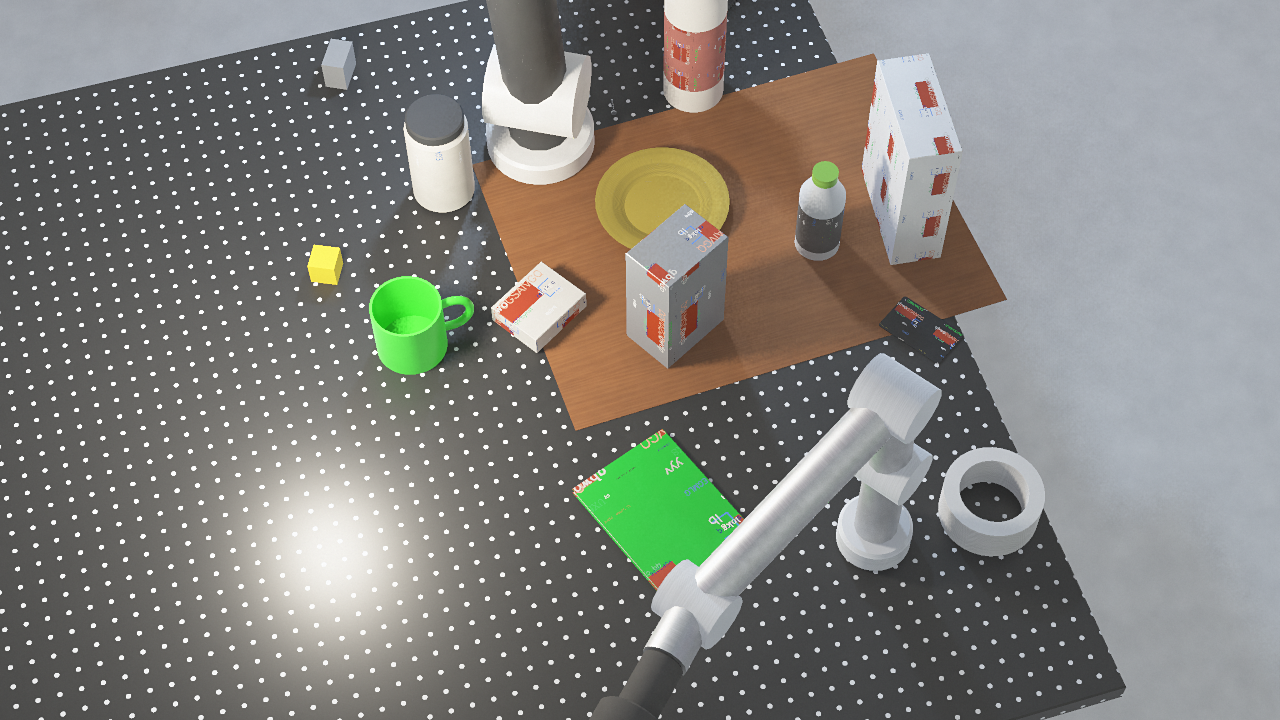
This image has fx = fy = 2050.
- Estimate the real-world distance between the card at x=921, y=329 and the cube at x=325, y=264. Use a full sentence.
- The Euclidean distance from the card at x=921, y=329 to the cube at x=325, y=264 measures 70cm.
- Estimate the real-world distance between the spot at pixel x=563, y=156 and the box at x=539, y=307. Use a full sentence.
- The Euclidean distance from the spot at pixel x=563, y=156 to the box at x=539, y=307 measures 22cm.
- Estimate the real-world distance between the spot at pixel x=1064, y=519 and the spot at pixel x=687, y=520. Use a full sentence.
- The Euclidean distance from the spot at pixel x=1064, y=519 to the spot at pixel x=687, y=520 measures 109cm.
- Estimate the real-world distance between the spot at pixel x=673, y=291 and the spot at pixel x=978, y=539. Use a full sentence.
- The Euclidean distance from the spot at pixel x=673, y=291 to the spot at pixel x=978, y=539 measures 43cm.
